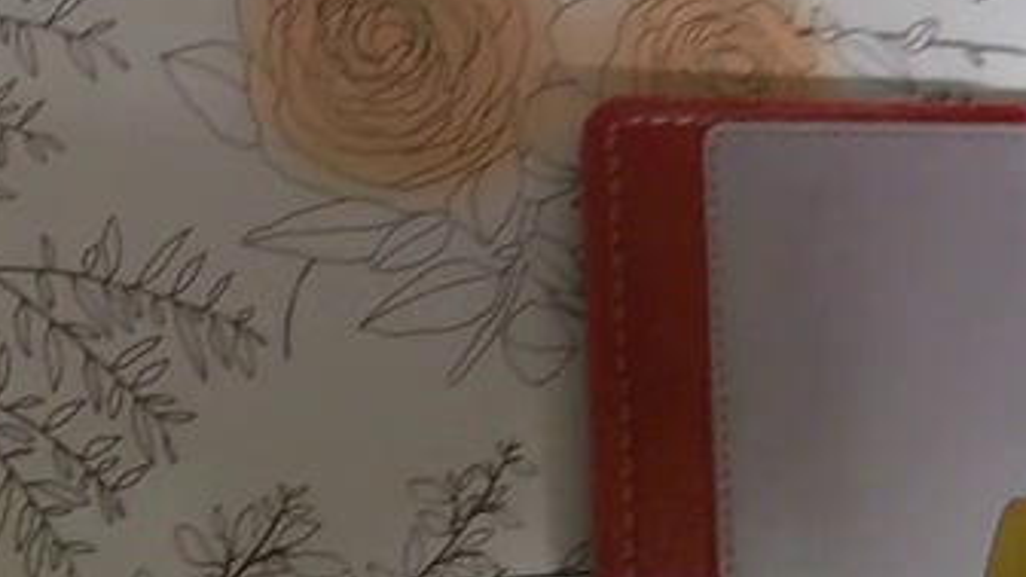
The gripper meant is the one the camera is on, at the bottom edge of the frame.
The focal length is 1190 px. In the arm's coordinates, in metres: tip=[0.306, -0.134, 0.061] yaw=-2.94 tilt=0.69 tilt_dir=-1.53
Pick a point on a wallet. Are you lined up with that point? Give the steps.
Wallet: pixel (920, 459)
Spot straight below the gripper: (348, 509)
Gap right in the image ≈ 0.071 m
Gap up in the image ≈ 0.005 m
Image right, in the arm's axes = (cos(yaw), sin(yaw)) = (cos(-2.94), sin(-2.94)) = (-0.980, -0.200)
Image up, in the arm's axes = (-sin(yaw), cos(yaw)) = (0.200, -0.980)
Move = gap right × image right + gap up × image up = 0.071 × (-0.980, -0.200) + 0.005 × (0.200, -0.980) = (-0.069, -0.019) m
Target = tip + move = (0.306, -0.134) + (-0.069, -0.019) = (0.237, -0.153) m
Distance to move = √((-0.069)² + (-0.019)²) = 0.072 m
Lined up (within 0.02 m)? 0.072 ≥ 0.02, so no
